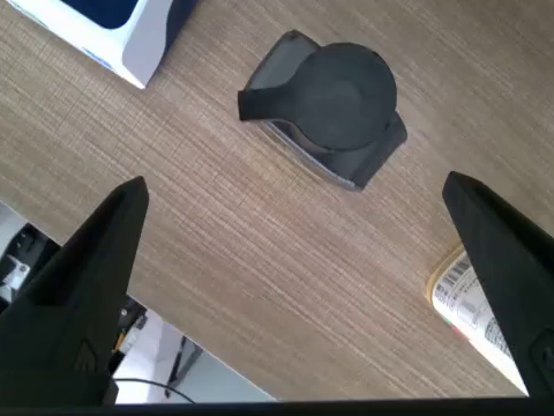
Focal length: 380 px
pixel column 214, row 221 vs the bottle @ column 476, row 307 closest: The bottle @ column 476, row 307.
pixel column 443, row 296 depth (from camera): 23 centimeters.
pixel column 181, row 81 distance to camera: 23 centimeters.
depth of pixel column 238, row 169: 24 centimeters.
depth to pixel column 499, row 21: 24 centimeters.
pixel column 77, row 160 depth from viewpoint: 24 centimeters.
